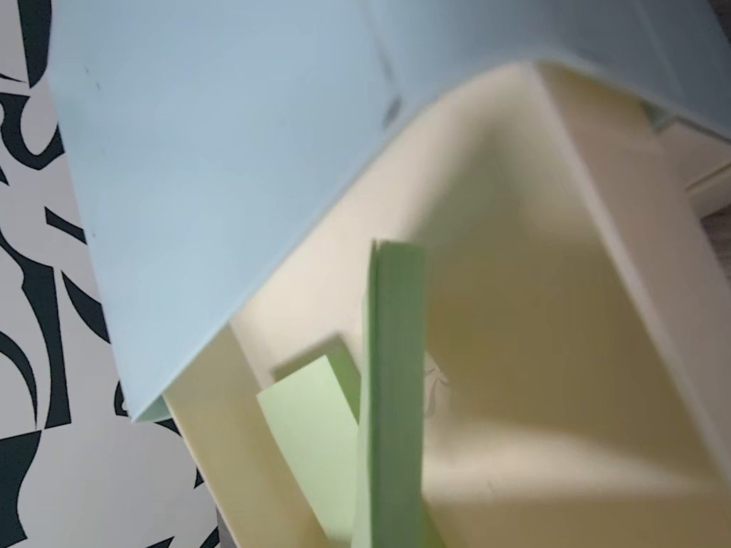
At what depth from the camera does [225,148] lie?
8.8 cm

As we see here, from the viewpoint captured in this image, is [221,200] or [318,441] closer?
[221,200]

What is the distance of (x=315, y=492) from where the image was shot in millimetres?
172

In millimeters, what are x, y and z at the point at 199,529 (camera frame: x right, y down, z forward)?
(-220, 321, 627)

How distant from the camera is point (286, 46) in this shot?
0.227 feet

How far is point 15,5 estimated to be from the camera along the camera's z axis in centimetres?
54.6

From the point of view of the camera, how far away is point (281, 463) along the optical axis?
0.606 ft

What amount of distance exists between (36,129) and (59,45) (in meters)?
0.450

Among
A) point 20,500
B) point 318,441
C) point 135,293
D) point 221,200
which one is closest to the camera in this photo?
point 221,200

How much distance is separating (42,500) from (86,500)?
1.66 inches

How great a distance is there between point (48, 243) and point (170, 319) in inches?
20.40

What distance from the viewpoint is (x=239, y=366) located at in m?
0.192

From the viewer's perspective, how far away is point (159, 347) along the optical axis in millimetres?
129

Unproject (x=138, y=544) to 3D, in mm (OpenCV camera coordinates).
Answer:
(-279, 313, 582)

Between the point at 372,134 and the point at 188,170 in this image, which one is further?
the point at 188,170

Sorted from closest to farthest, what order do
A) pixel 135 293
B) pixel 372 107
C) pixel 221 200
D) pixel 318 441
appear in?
pixel 372 107 < pixel 221 200 < pixel 135 293 < pixel 318 441

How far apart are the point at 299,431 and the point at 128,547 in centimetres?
54.9

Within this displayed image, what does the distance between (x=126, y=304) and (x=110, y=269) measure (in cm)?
1.6

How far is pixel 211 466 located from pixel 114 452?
0.485 m

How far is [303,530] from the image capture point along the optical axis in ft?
0.585

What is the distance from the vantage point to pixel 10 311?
52.4 centimetres

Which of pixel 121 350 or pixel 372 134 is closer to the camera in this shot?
pixel 372 134

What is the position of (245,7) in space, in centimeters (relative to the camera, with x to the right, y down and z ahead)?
(-1.8, -3.7, 7.8)
